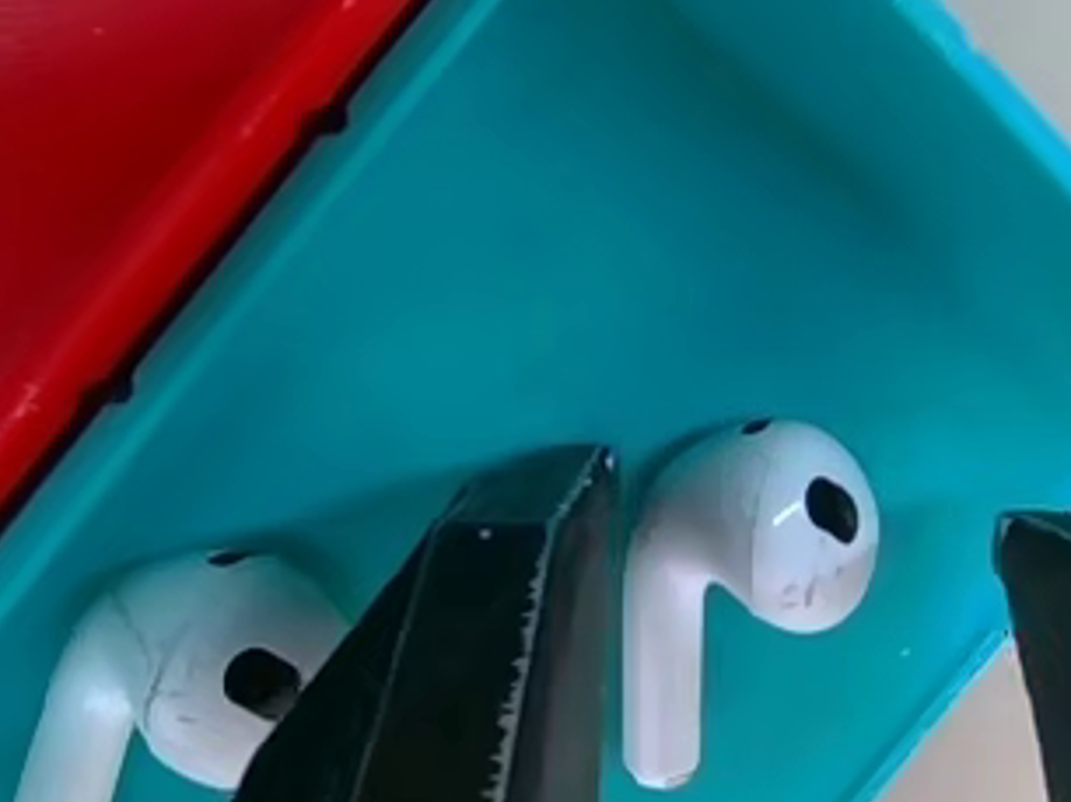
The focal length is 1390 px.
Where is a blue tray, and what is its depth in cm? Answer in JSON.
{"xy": [677, 173], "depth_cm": 10.4}
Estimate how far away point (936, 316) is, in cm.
11.5
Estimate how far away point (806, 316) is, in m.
0.111
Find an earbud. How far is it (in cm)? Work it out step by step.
Location: (764, 516)
Endpoints: (623, 680), (845, 452)
Apparent size = √((845 − 623)² + (680 − 452)²) = 318 px
Actual size ≈ 2.5 cm
Distance = focal length × actual size / apparent size = 1390 × 2.5 / 318 = 10.9 cm
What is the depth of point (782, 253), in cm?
10.9
